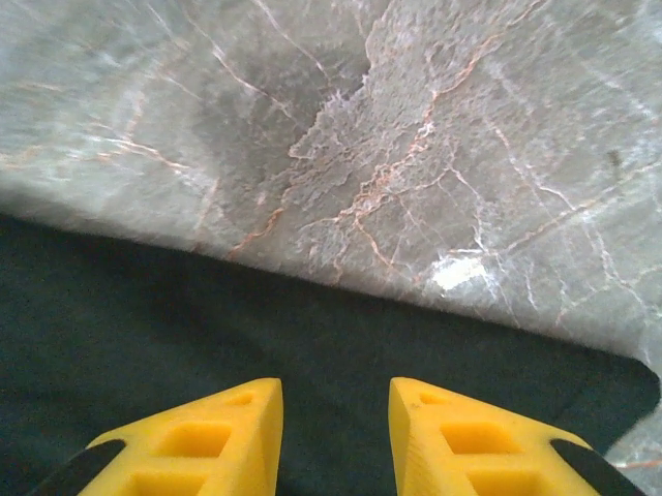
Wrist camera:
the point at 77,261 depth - 0.111 meters
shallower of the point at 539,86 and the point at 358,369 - The point at 539,86
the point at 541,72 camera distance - 0.102 meters
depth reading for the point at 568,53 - 0.101 meters
